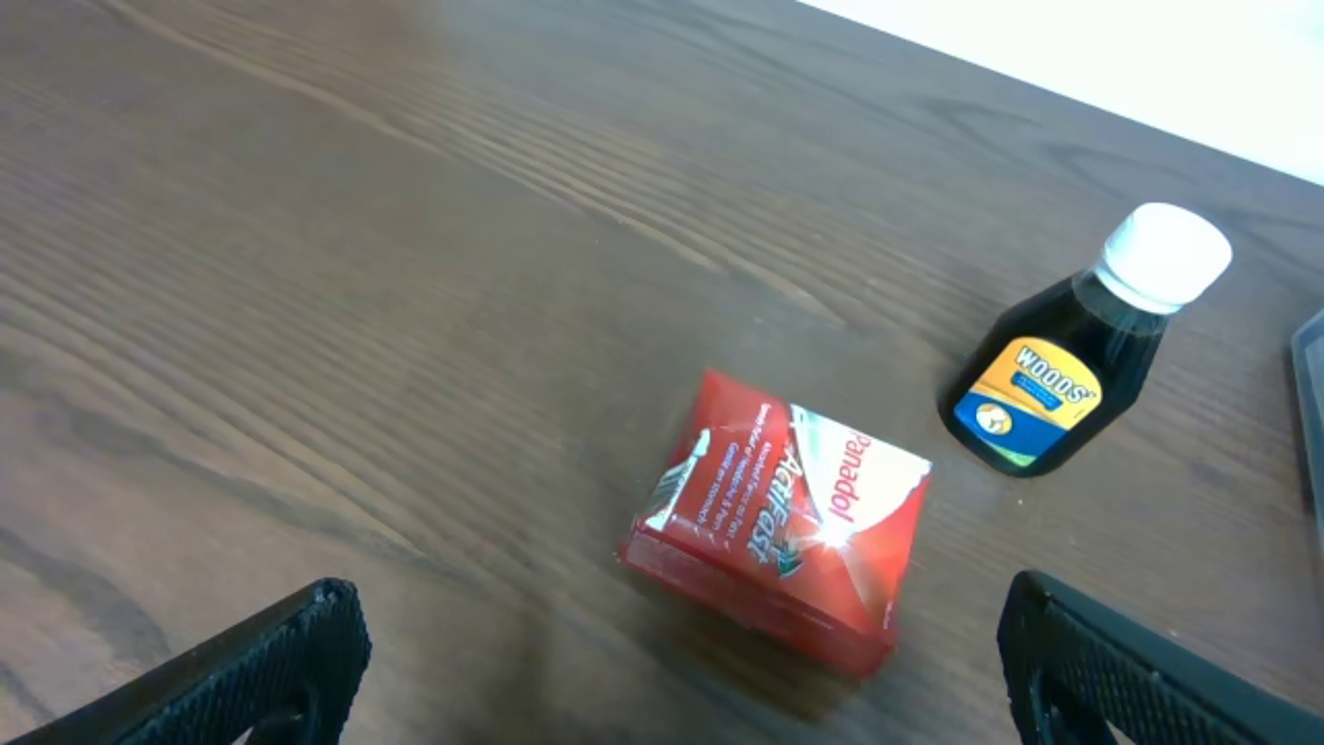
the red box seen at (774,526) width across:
8 centimetres
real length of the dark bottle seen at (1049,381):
11 centimetres
